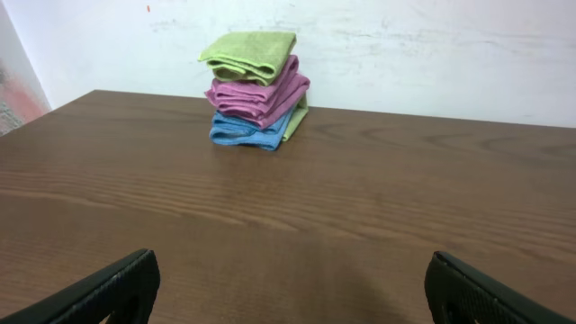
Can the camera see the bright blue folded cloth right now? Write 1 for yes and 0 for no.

1

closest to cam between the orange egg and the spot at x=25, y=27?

Not in frame

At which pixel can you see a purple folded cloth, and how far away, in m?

x=262, y=94, 0.423m

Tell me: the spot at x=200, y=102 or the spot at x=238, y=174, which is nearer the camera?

The spot at x=238, y=174

